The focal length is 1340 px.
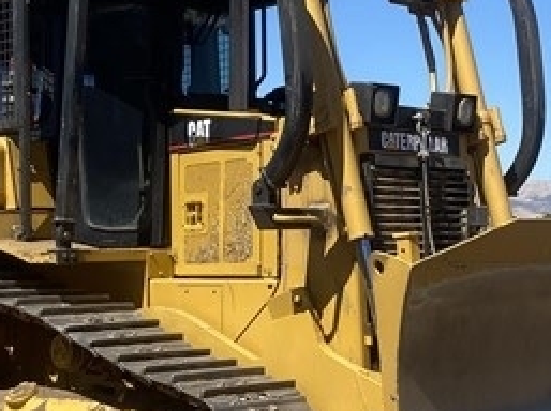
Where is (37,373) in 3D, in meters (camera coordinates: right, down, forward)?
(-1.31, 0.93, 7.36)

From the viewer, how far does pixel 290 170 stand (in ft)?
19.1

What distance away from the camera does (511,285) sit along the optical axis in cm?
584

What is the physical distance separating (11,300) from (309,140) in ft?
5.85

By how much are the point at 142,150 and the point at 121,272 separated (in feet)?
2.19

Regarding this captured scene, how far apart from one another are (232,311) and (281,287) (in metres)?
0.37

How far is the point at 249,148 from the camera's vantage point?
6.41 metres

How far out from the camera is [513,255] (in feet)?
18.7

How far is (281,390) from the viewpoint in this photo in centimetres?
598

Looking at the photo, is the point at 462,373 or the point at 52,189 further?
the point at 52,189

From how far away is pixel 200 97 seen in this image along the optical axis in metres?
7.39

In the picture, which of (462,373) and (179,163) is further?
(179,163)

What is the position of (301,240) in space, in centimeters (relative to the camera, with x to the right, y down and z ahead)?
(12, 16, 611)

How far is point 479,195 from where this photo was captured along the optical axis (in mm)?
6877

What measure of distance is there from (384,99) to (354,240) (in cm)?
72

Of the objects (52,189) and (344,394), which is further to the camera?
(52,189)

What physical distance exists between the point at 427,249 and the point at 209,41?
77.2 inches

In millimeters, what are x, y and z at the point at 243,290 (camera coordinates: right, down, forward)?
(-153, 405, 6380)

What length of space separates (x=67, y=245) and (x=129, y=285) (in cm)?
47

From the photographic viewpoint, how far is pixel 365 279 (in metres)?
5.84

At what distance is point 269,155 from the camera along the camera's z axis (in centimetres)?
630
